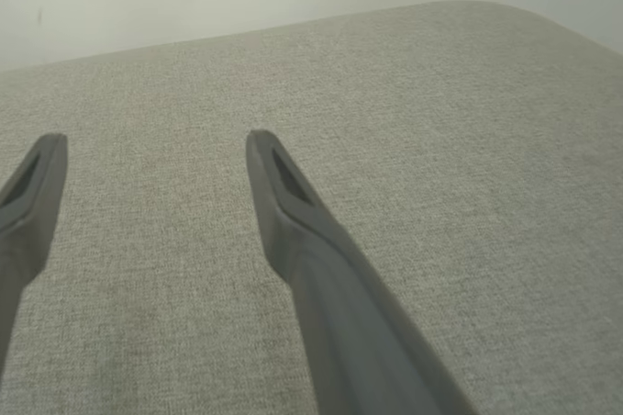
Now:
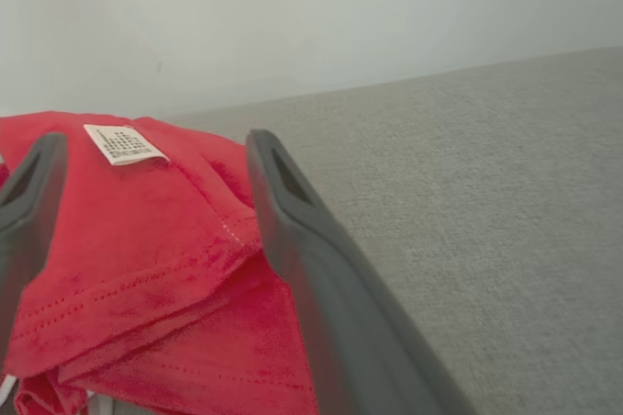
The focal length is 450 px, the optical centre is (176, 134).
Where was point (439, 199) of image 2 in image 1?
[259, 125]
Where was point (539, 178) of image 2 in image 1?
[346, 105]
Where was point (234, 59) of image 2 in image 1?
[112, 8]
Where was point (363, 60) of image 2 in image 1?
[236, 12]
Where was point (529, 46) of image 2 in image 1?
[381, 3]
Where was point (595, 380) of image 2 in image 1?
hidden
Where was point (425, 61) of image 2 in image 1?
[291, 15]
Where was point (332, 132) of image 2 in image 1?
[184, 72]
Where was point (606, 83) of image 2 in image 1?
[424, 28]
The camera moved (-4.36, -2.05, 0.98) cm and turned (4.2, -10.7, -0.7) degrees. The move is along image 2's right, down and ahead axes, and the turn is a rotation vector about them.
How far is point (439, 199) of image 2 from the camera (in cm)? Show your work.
Match in image 1: (259, 125)
Lens distortion: small
With the camera's turn undone = (259, 125) rotated by (-4.2, 10.7, 0.7) degrees = (350, 160)
Parallax in x = 350 - 439 = -89 px
Pixels from centre = 350 - 176 = 174 px
Depth = (focal length * move right - pixels from centre * move ahead) / parallax = (450 * (-4.36) - 174 * 0.98) / (-89) = (-1962 - 170.52) / (-89) = -2132.52 / (-89) = 24.0 cm
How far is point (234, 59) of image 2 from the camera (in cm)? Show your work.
Match in image 1: (112, 8)
Lens distortion: small
With the camera's turn undone = (112, 8) rotated by (-4.2, 10.7, 0.7) degrees = (198, 44)
Parallax in x = 198 - 234 = -36 px
Pixels from centre = 198 - 176 = 22 px
Depth = (focal length * move right - pixels from centre * move ahead) / parallax = (450 * (-4.36) - 22 * 0.98) / (-36) = (-1962 - 21.56) / (-36) = -1983.56 / (-36) = 55.1 cm
